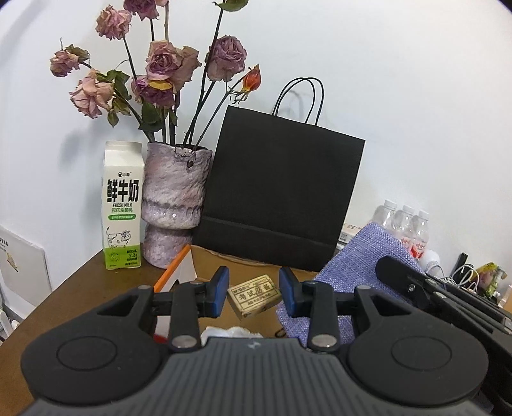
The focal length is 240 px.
Between the small tan eraser and the black paper bag, the object deeper in the scene is the black paper bag.
In this photo, of the open cardboard box and the milk carton, the more distant one is the open cardboard box.
